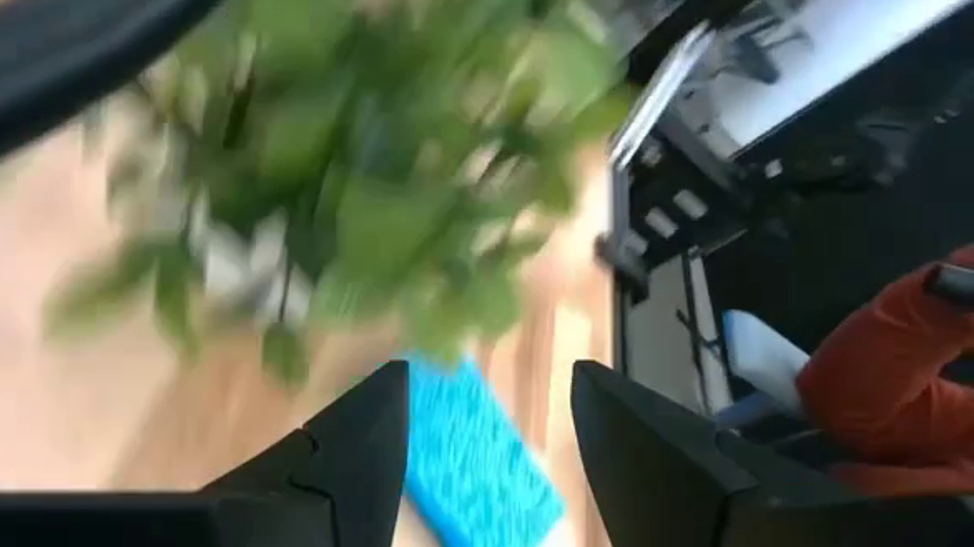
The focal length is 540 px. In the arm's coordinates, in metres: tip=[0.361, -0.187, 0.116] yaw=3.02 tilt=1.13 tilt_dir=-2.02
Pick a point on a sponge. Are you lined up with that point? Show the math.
Sponge: pixel (484, 479)
Spot straight below the gripper: (279, 527)
Error right in the image ≈ 0.081 m
Error up in the image ≈ 0.030 m
Image right, in the arm's axes = (cos(yaw), sin(yaw)) = (cos(3.02), sin(3.02)) = (-0.993, 0.121)
Image up, in the arm's axes = (-sin(yaw), cos(yaw)) = (-0.121, -0.993)
Move = error right · image right + error up · image up = 0.081 · (-0.993, 0.121) + 0.030 · (-0.121, -0.993) = (-0.084, -0.020) m
Target = tip + move = (0.361, -0.187) + (-0.084, -0.020) = (0.277, -0.207) m
Length of the move = √((-0.084)² + (-0.020)²) = 0.086 m
Lined up (within 0.02 m)? 0.086 ≥ 0.02, so no
